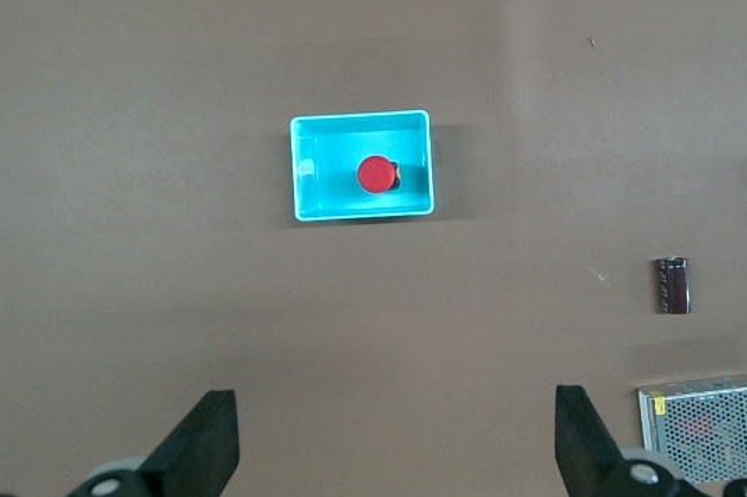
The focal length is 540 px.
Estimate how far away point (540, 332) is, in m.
0.62
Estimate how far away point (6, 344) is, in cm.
62.5
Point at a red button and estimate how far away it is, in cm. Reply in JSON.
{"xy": [378, 173], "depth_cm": 55.0}
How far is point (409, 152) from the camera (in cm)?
63.0
